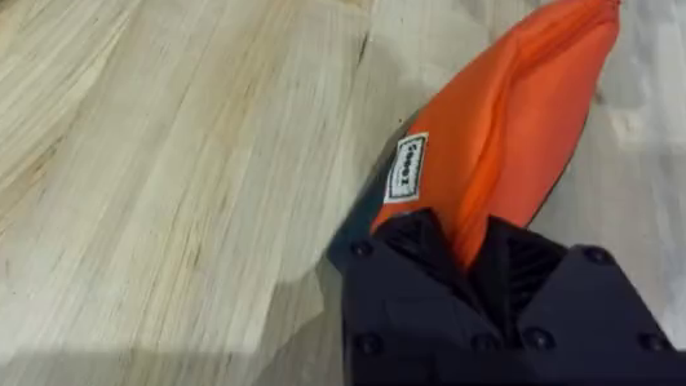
I need to know which is nearer the camera, the surface at (76, 256) or the surface at (467, 23).
The surface at (76, 256)

What distance separates the surface at (76, 256) from the surface at (646, 133) (inches)?
Around 15.3 inches

which is deeper the surface at (646, 133) or the surface at (322, 305)
The surface at (646, 133)

Q: distance between the surface at (467, 23) and the surface at (610, 85) (inches)?
Around 5.0 inches

Check whether the surface at (270, 98) lies at a greater depth than the surface at (610, 85).
No

Depth estimate for the surface at (344, 133), please. (Unit: inches)
Around 11.1 inches

